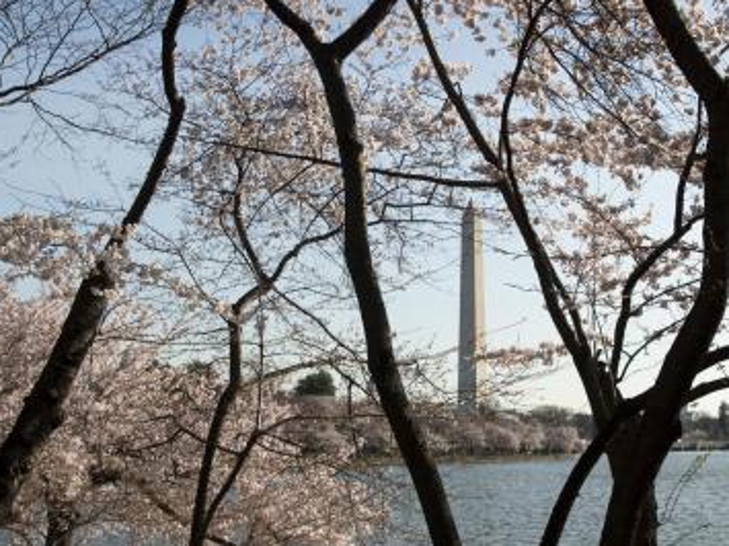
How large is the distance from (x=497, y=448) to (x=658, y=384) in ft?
49.6

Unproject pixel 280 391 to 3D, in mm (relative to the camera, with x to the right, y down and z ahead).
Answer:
(-1075, 1523, 16860)

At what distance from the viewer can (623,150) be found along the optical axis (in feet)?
34.5

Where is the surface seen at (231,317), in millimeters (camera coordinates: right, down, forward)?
(-1347, 450, 13311)

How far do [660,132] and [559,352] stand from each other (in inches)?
229

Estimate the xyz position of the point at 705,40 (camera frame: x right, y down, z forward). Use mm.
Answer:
(2605, -1777, 9934)

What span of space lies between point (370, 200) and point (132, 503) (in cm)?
1283

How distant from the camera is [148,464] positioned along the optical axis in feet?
66.4

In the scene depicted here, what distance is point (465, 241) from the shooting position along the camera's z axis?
11532 millimetres

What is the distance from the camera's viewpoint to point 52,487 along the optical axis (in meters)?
19.5

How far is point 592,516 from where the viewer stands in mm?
52037

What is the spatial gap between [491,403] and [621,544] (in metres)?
11.2

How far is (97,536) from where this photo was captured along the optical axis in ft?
91.3

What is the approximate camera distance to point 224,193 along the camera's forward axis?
13951mm

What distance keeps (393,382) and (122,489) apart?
1614 cm

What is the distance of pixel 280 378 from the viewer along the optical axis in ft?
51.2

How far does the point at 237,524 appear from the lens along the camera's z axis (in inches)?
851

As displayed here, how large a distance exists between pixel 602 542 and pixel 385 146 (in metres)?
7.82
